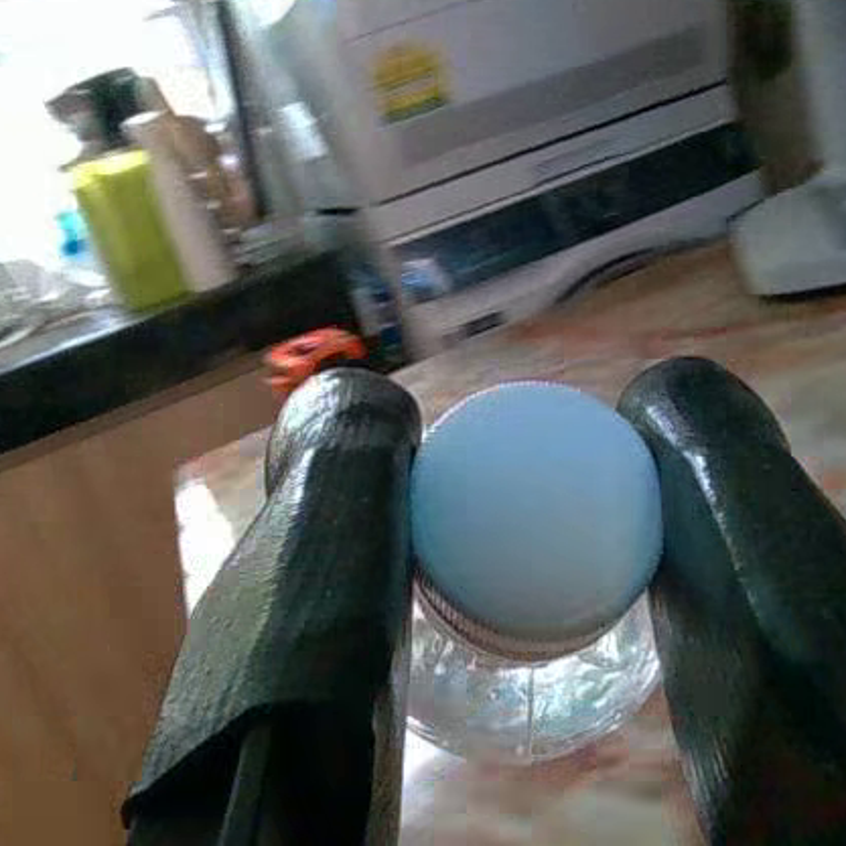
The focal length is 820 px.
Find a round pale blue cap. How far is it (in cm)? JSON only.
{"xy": [536, 485], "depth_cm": 8.4}
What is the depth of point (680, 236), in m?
1.092
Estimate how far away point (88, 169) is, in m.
1.085
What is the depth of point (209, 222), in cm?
108.5
